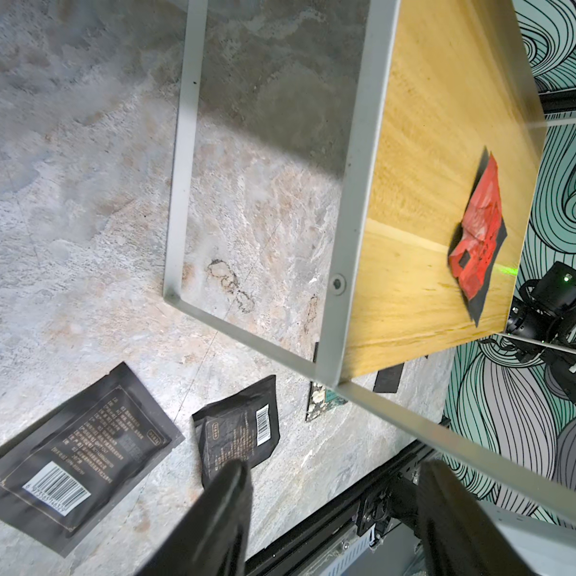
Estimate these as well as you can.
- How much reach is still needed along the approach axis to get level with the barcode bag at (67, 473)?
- Something like 6.9 cm.
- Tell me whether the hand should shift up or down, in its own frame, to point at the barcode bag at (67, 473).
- Go down.
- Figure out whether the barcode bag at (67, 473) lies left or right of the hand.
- Left, no doubt.
